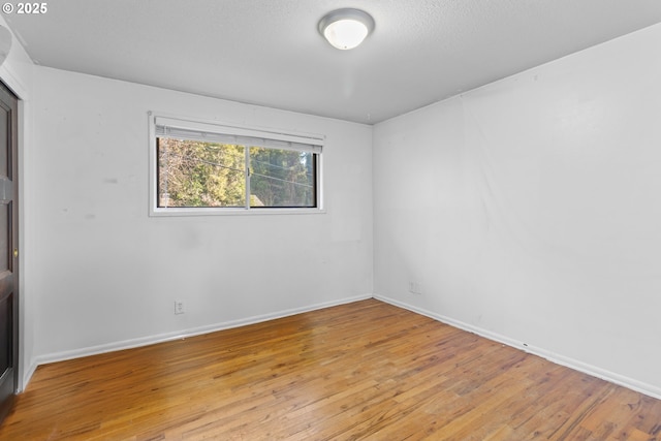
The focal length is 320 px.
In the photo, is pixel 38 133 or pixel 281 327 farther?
pixel 281 327

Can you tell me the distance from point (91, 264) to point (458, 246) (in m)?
3.40

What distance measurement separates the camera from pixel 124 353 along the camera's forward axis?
2.73 metres

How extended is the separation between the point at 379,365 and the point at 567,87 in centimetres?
258

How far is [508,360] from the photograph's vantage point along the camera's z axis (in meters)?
2.55

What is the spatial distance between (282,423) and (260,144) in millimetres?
2705

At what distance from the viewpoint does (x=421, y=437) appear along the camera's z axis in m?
1.70

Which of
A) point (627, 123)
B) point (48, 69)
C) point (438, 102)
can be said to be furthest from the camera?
point (438, 102)

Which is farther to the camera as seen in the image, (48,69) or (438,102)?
(438,102)

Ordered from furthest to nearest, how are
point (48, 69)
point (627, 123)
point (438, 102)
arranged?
point (438, 102), point (48, 69), point (627, 123)

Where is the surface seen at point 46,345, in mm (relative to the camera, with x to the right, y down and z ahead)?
(-2280, 1005, 2564)

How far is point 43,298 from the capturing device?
8.36 feet

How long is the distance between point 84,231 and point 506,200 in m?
3.65

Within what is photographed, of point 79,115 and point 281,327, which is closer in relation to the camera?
point 79,115

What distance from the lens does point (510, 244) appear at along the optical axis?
2826 mm

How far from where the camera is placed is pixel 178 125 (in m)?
3.04

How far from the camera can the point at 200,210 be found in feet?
10.6

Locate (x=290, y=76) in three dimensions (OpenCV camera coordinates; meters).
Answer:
(-0.34, -1.24, 2.75)

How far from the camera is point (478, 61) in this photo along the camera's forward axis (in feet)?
8.23

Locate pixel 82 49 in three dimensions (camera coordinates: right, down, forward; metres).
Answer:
(-1.76, -1.21, 2.26)

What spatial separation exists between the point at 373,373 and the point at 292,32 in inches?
96.1

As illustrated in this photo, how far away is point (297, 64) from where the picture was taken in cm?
253

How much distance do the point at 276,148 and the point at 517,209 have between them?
2.53m
